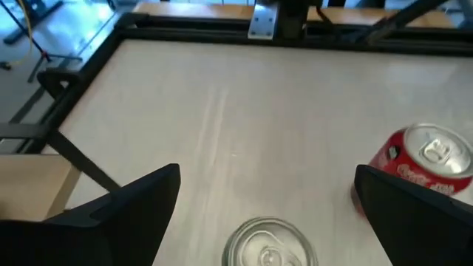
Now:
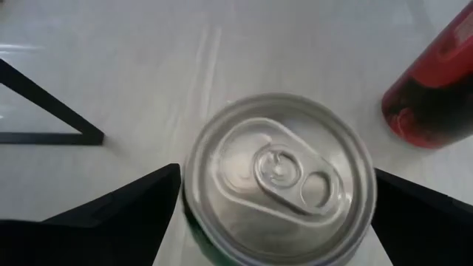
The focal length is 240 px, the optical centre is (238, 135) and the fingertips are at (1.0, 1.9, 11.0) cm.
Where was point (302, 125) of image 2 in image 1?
[285, 236]
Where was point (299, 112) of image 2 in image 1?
[284, 228]
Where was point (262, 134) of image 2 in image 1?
[264, 239]
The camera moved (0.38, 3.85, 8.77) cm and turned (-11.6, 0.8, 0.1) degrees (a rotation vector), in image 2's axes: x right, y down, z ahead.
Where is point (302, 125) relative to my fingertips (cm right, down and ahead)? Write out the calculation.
Match in image 1: (285, 236)
Lens distortion: small
Corrected for the turn = (285, 236) rotated by (11.6, -0.8, -0.1) degrees = (279, 182)
Disparity in y = 182 - 125 = 57 px
Pixels from centre = 182 - 135 = 47 px
Depth = (focal length · move down - pixels from centre · move ahead) / disparity = (240 · 3.85 - 47 · 8.77) / 57 = (924 - 412.19) / 57 = 511.81 / 57 = 9.0 cm
Right of the camera = (x - centre x) · depth / focal length = (302 - 238) · 9.0 / 240 = 2.4 cm
Down from the camera = (y - centre y) · depth / focal length = (125 - 135) · 9.0 / 240 = -0.4 cm
From the fingertips = (right, down, depth) - fingertips = (2.4, -0.4, 9.0) - (1.0, 1.9, 11.0) = (1.4, -2.3, -2.0) cm
If I closed now, would that point be between the fingertips? no
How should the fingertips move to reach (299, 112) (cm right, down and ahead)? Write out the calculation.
Match in image 1: (284, 228)
Lens distortion: small
Corrected for the turn = (284, 228) rotated by (11.6, -0.8, -0.1) degrees = (278, 175)
Disparity in y = 175 - 112 = 63 px
Pixels from centre = 175 - 135 = 40 px
Depth = (focal length · move down - pixels from centre · move ahead) / disparity = (240 · 3.85 - 40 · 8.77) / 63 = (924 - 350.8) / 63 = 573.2 / 63 = 9.1 cm
Right of the camera = (x - centre x) · depth / focal length = (299 - 238) · 9.1 / 240 = 2.3 cm
Down from the camera = (y - centre y) · depth / focal length = (112 - 135) · 9.1 / 240 = -0.9 cm
From the fingertips = (right, down, depth) - fingertips = (2.3, -0.9, 9.1) - (1.0, 1.9, 11.0) = (1.3, -2.8, -1.9) cm
If I closed now, would that point be between the fingertips? no
